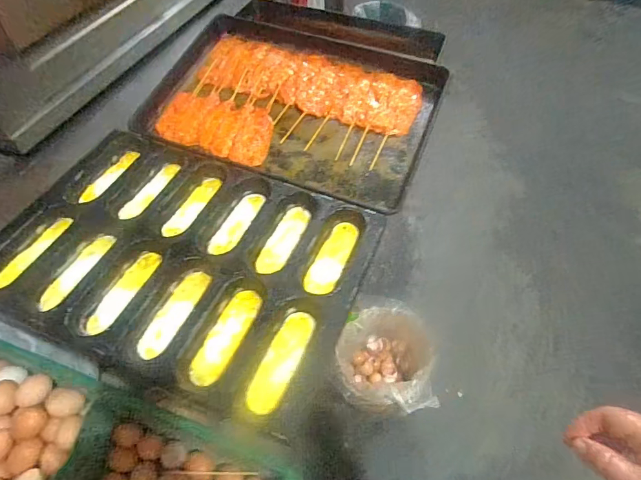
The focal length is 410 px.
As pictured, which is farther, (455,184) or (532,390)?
(455,184)

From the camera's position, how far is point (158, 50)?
1.220m

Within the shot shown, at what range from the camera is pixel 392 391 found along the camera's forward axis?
1054 mm

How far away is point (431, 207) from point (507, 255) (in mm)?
363

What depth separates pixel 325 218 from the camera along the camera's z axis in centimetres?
72.1

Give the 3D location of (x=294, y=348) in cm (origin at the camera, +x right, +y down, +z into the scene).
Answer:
(-3.9, 16.4, 61.6)

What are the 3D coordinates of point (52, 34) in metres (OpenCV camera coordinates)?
(-0.597, -0.459, 0.929)

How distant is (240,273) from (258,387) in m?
0.184

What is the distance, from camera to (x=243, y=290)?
26.72 inches

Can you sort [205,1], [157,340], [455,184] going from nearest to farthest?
[157,340] < [205,1] < [455,184]

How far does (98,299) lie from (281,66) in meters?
0.657

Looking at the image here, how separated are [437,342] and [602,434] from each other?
1.101 metres

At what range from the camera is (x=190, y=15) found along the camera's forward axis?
1.278 metres

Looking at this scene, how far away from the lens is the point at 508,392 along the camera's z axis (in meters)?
1.280

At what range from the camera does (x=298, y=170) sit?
2.804 ft

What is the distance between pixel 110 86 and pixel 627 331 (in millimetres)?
1841

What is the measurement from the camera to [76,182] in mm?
806

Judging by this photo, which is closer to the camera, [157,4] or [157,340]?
[157,340]

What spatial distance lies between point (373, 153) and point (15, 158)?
784 mm

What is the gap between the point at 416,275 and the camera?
156.6 centimetres

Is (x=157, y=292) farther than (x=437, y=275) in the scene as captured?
No

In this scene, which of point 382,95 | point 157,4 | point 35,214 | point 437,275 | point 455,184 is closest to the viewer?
point 35,214

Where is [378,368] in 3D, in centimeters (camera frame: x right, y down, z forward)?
(17.2, 38.0, 120.5)
